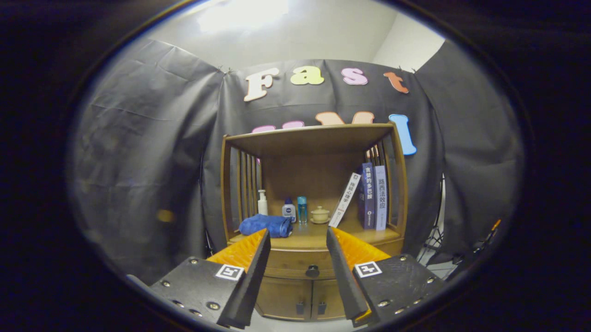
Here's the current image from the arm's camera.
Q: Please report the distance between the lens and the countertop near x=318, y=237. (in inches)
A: Somewhere near 17.5 inches.
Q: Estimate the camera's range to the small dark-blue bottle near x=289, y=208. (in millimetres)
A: It's 661 millimetres away.
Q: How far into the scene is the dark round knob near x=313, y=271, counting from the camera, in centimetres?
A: The camera is 33.6 centimetres from the dark round knob near x=313, y=271.
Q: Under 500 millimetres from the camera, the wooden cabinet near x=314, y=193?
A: No.
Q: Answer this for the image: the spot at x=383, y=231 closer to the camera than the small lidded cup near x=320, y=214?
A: Yes.
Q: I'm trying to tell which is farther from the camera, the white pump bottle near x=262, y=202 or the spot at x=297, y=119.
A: The spot at x=297, y=119 is the more distant one.
